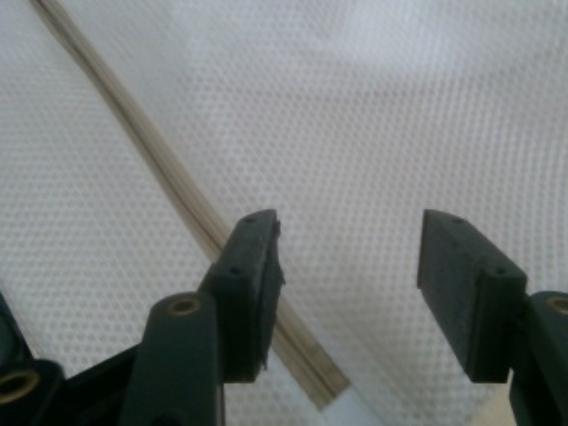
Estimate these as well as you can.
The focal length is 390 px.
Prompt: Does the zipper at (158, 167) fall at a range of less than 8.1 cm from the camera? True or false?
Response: False

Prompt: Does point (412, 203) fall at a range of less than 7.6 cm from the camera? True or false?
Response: False

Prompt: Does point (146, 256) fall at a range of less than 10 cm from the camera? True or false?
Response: False

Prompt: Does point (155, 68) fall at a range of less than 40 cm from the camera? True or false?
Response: True

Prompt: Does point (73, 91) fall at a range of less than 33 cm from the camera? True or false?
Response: True

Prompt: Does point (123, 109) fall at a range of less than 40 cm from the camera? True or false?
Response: True

